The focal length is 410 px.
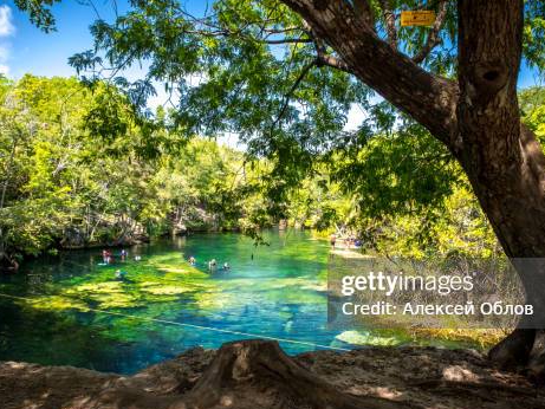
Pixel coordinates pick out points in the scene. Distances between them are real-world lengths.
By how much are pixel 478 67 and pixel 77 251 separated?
26.5m

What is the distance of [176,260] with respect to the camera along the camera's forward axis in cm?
2375

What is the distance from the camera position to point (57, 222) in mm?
20011

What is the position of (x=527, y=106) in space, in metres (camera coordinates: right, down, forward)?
(13.26, -5.06, 22.02)

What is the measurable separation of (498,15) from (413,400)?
8.49 ft

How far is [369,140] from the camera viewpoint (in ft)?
20.1

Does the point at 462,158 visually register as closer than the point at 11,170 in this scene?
Yes

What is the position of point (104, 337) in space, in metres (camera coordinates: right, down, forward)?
(-4.85, 3.84, 11.78)

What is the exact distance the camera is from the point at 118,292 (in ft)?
54.0

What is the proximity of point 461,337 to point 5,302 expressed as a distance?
14.8 metres

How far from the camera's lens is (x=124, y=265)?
21643 mm

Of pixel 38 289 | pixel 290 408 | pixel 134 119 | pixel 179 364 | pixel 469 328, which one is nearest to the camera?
pixel 290 408

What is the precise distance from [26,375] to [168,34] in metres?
4.25

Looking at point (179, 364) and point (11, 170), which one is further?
point (11, 170)

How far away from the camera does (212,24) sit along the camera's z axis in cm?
540

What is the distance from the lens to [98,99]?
505 cm

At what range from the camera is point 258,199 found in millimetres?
6261

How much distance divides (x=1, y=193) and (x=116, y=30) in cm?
1930

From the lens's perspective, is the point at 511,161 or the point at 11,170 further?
the point at 11,170

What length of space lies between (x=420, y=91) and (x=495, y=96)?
585mm

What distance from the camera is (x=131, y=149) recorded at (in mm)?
5265

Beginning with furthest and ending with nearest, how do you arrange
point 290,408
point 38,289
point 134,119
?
point 38,289
point 134,119
point 290,408

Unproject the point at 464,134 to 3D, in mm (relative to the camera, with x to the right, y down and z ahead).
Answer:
(1238, -455, 2729)
